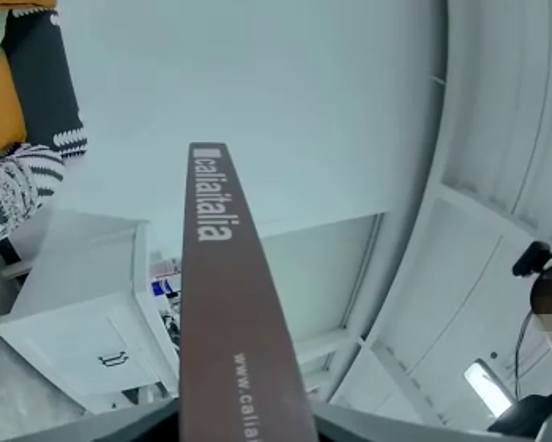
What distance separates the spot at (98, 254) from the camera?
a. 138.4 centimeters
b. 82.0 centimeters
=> b. 82.0 centimeters
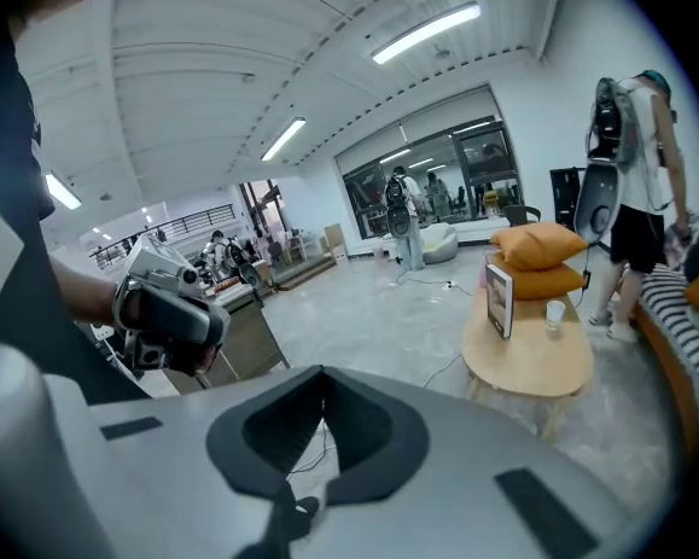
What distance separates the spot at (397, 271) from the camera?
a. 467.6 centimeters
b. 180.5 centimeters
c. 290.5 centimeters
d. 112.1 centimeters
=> c. 290.5 centimeters
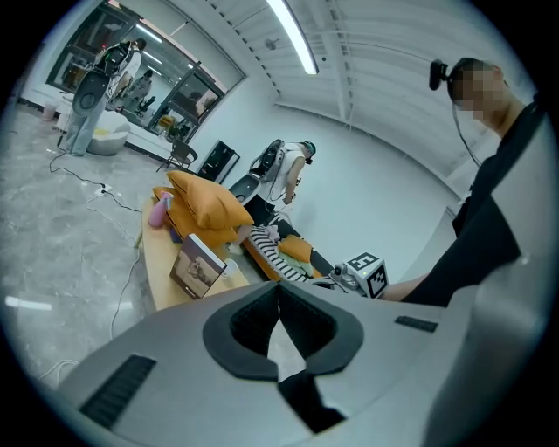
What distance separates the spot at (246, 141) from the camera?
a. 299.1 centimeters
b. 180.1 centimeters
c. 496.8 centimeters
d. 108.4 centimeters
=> a. 299.1 centimeters
